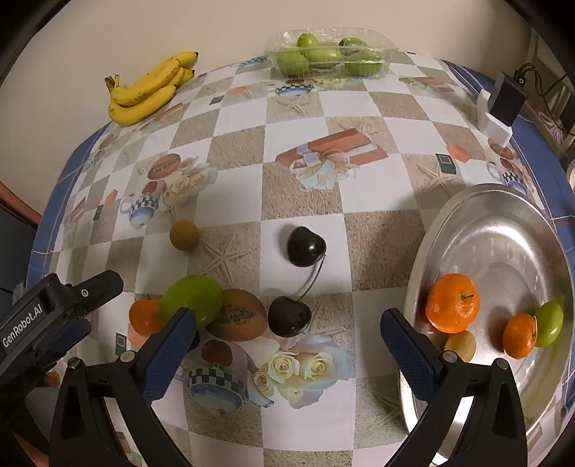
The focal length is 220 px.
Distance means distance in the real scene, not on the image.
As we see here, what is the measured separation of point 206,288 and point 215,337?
0.146ft

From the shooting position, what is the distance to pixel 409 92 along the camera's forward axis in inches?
8.48

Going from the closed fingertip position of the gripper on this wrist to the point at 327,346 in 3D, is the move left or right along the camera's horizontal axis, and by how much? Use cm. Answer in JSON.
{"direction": "right", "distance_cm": 2.7}

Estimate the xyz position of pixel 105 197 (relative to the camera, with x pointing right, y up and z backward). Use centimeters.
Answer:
(-27.7, 7.6, -24.7)

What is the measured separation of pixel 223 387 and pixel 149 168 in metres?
0.271

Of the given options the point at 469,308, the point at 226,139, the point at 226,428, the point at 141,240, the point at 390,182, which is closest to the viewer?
the point at 469,308

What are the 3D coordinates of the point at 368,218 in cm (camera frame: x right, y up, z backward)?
(6.5, 2.3, -16.5)

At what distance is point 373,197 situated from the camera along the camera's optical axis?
0.171m

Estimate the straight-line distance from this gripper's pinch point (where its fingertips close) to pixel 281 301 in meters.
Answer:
0.011

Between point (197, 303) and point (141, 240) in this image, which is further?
point (141, 240)

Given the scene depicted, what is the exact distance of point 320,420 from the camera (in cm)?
11.9

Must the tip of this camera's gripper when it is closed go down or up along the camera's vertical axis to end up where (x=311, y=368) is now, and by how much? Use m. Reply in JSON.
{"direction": "down", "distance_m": 0.047}

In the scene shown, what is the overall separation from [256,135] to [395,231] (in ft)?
0.569

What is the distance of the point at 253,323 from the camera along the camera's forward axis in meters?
0.154

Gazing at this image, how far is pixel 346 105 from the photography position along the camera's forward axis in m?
0.216

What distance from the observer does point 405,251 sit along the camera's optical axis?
0.151 meters

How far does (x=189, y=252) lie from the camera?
0.604ft

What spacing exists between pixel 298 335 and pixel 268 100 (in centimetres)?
27.2

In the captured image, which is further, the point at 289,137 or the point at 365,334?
the point at 289,137

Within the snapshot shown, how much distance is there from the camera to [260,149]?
0.688ft

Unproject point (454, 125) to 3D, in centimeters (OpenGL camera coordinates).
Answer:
(21.2, 15.5, -18.5)

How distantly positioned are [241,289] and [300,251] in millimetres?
56

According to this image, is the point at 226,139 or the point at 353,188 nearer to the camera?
the point at 353,188

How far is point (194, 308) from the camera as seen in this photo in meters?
0.126

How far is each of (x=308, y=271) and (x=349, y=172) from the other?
9.6 cm

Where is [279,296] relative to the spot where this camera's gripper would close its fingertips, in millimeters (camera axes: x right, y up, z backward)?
(-6, 1, -28)

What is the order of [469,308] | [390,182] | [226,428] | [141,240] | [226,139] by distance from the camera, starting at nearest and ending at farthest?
1. [469,308]
2. [226,428]
3. [390,182]
4. [141,240]
5. [226,139]
